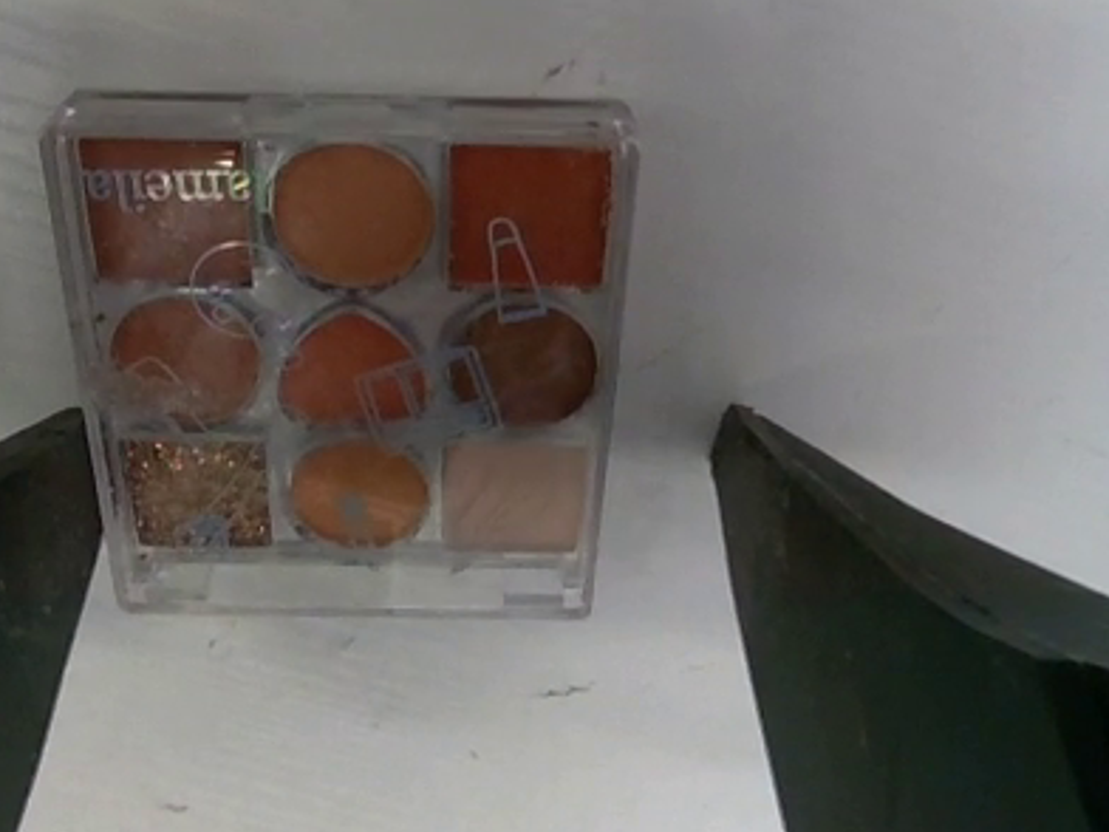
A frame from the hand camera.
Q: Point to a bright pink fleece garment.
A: No bright pink fleece garment in view, so I can't say.
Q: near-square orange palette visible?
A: Yes.
